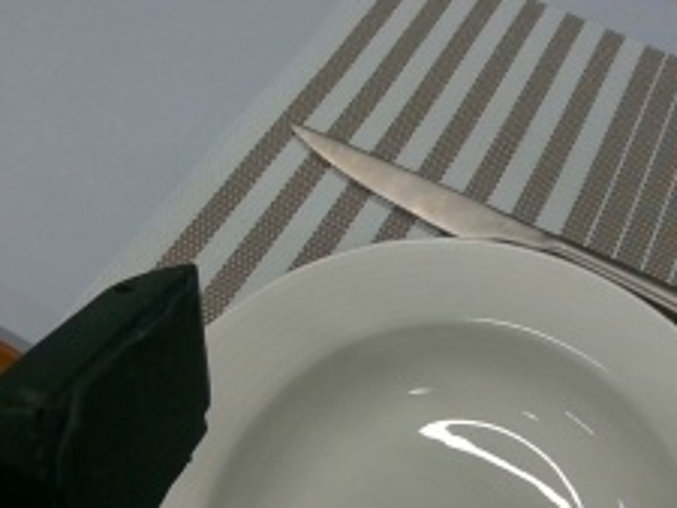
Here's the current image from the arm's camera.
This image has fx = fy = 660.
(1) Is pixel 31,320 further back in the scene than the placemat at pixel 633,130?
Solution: no
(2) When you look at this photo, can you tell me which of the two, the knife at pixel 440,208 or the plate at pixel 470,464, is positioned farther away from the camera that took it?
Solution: the knife
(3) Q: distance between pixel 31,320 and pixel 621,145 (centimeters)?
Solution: 25.8 cm
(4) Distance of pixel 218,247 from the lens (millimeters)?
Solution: 269 mm
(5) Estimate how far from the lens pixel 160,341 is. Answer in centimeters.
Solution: 7.9 cm
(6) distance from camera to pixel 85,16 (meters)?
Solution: 0.336 m
